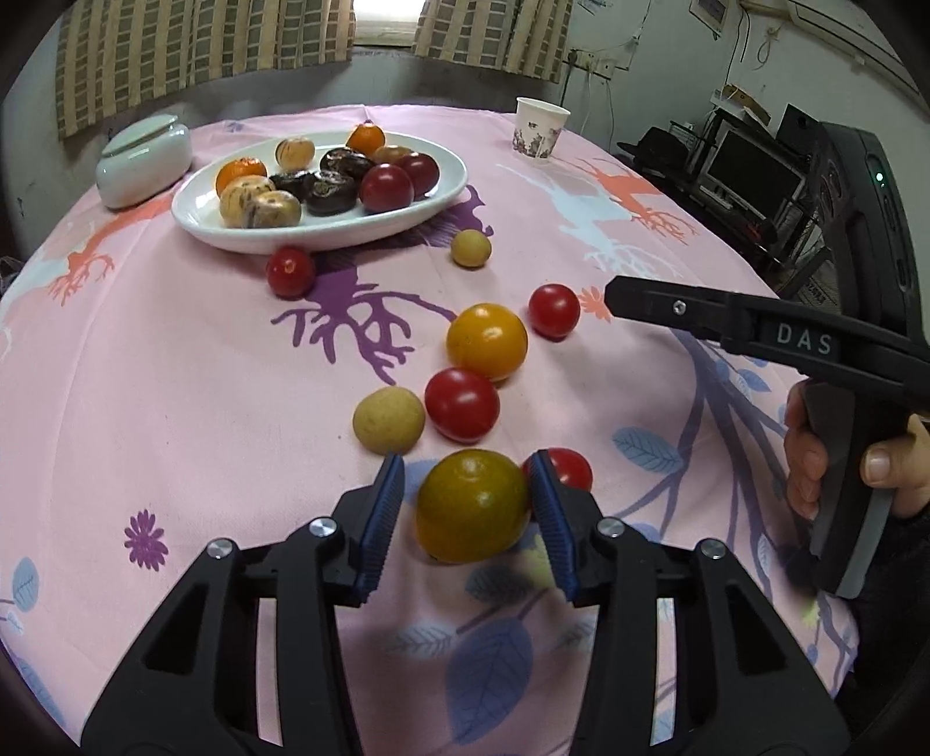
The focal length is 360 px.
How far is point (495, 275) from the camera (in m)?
0.23
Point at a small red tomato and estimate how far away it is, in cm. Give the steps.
Location: (553, 303)
Edges: (541, 335), (565, 286)
Size in the image = sqrt((565 - 541)^2 + (335 - 286)^2) = 55 px
Real size ≈ 3.1 cm
Depth = focal length * real size / size in the image = 360 * 3.1 / 55 = 20.3 cm
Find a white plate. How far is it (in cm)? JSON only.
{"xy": [195, 208], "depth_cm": 20.8}
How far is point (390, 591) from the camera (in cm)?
10.7
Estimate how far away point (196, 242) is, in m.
0.20
